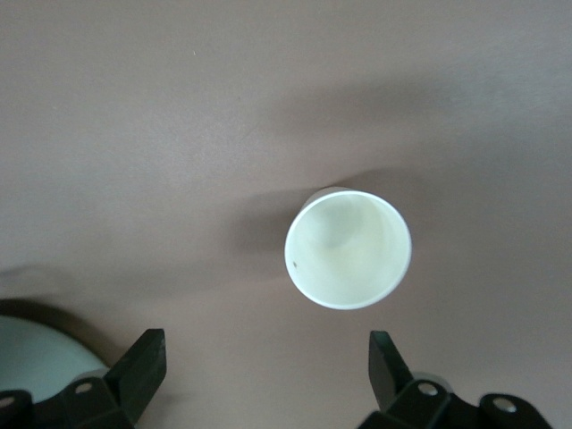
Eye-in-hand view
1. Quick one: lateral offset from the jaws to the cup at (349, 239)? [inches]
right 2.4 inches
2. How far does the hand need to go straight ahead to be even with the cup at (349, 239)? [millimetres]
~137 millimetres
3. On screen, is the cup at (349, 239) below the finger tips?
no
